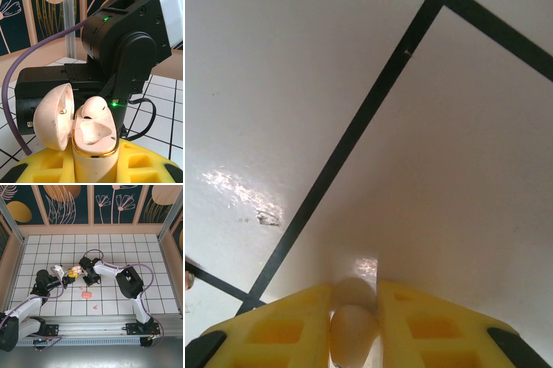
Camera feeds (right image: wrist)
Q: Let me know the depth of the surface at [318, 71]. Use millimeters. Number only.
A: 70
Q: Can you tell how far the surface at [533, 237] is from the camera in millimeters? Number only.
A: 85
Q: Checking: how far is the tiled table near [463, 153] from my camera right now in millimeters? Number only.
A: 77
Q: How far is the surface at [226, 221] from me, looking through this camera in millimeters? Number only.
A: 85
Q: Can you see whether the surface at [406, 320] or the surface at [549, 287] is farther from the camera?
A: surface at [549, 287]
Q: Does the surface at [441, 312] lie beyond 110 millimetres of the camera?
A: Nope
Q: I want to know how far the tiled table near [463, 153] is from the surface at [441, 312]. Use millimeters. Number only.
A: 38
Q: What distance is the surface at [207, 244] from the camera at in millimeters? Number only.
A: 87
